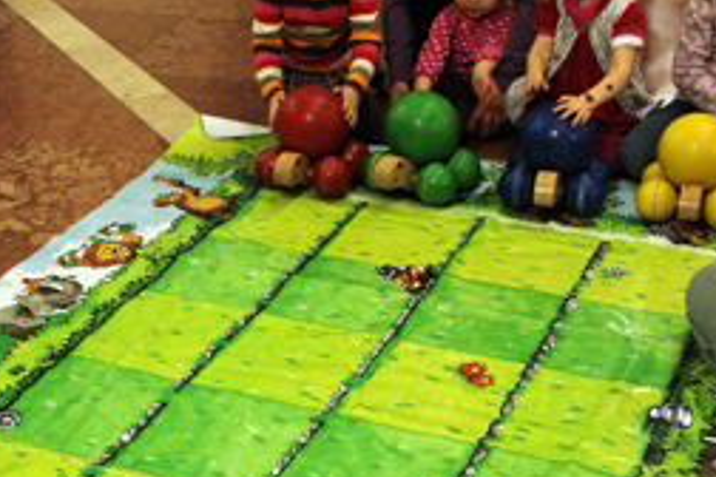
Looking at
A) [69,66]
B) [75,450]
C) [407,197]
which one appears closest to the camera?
[75,450]

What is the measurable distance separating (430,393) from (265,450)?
0.48 metres

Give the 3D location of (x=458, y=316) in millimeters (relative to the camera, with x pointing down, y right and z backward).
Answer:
(223, 287, -3698)

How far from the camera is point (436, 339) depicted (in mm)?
3586

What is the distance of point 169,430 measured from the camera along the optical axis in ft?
10.5

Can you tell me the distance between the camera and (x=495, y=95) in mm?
4729

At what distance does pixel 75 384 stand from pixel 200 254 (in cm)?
78

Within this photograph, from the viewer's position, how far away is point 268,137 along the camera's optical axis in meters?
4.82

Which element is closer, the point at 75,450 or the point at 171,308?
the point at 75,450

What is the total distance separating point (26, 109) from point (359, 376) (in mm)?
2350

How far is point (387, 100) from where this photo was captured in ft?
16.6

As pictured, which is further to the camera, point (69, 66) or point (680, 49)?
point (69, 66)

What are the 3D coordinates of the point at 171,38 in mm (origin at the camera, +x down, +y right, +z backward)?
(-898, -837, -5841)

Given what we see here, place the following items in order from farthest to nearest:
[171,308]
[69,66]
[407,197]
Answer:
[69,66], [407,197], [171,308]

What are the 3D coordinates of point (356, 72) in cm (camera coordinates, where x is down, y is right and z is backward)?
(-57, -1, -448)

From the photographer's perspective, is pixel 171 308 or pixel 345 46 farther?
pixel 345 46

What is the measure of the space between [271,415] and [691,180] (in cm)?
166

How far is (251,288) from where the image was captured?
3841 mm

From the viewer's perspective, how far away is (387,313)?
12.2 ft

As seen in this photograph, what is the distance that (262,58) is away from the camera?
181 inches

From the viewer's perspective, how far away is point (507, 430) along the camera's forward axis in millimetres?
3198

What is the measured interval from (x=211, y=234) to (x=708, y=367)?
1609 millimetres

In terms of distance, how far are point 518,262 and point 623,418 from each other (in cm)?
85
